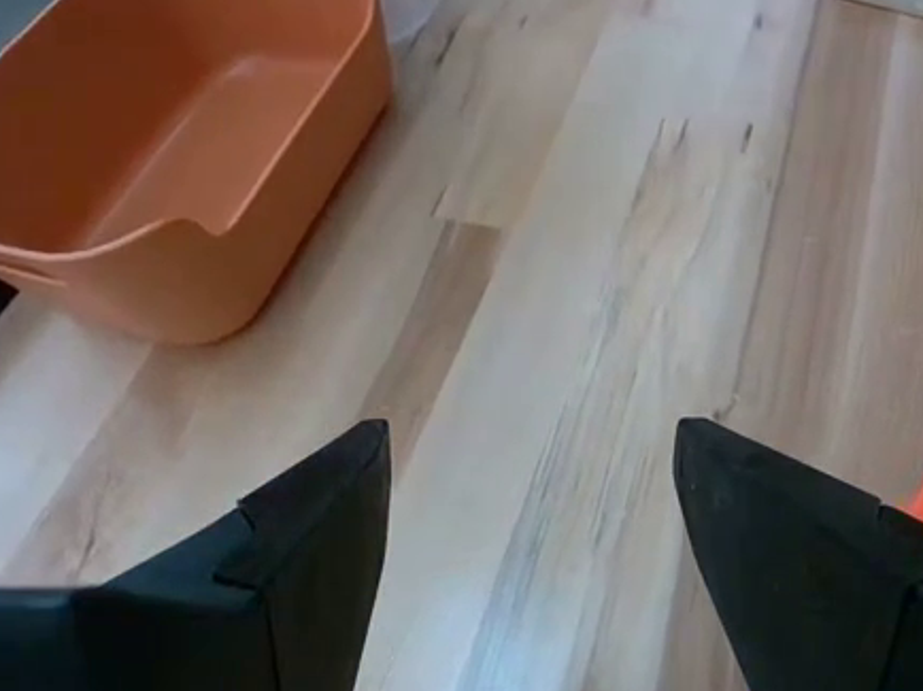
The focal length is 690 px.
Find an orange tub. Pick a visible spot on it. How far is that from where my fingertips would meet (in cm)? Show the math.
Where the fingertips would meet: at (531, 453), depth ≈ 11.0 cm
Orange tub: at (124, 169), depth ≈ 35.1 cm
Ahead = object depth - fingertip depth = 35.1 - 11.0 = 24.1 cm
Right of the fingertips ≈ -18.6 cm
Down from the fingertips ≈ -10.3 cm
Straight-line distance = sqrt(ahead^2 + right^2 + down^2) = sqrt(24.1^2 + (-18.6)^2 + (-10.3)^2) = 32.1 cm
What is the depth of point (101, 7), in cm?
32.9
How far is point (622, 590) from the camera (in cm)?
20.6
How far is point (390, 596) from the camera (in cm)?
21.9
